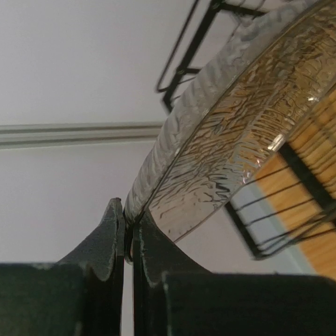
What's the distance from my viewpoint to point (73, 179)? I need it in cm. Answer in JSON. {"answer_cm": 53.5}
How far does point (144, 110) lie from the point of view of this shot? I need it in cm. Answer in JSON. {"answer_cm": 62.6}
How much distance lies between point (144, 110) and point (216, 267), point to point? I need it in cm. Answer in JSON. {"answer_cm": 33.5}
